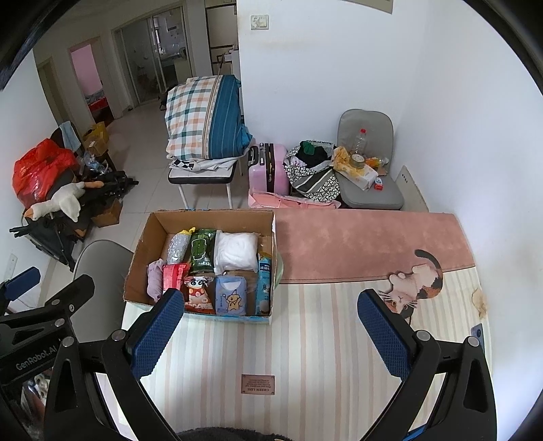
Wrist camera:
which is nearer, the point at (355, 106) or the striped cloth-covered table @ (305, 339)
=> Going with the striped cloth-covered table @ (305, 339).
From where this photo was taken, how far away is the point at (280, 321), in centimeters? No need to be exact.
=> 45 centimeters from the camera.
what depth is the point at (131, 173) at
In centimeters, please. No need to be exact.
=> 189 centimeters or so.
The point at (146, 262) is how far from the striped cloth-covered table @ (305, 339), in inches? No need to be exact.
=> They're about 17 inches apart.
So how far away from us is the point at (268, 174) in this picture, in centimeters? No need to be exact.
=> Estimated at 111 centimeters.
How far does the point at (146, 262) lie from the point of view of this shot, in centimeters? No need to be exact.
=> 47 centimeters.
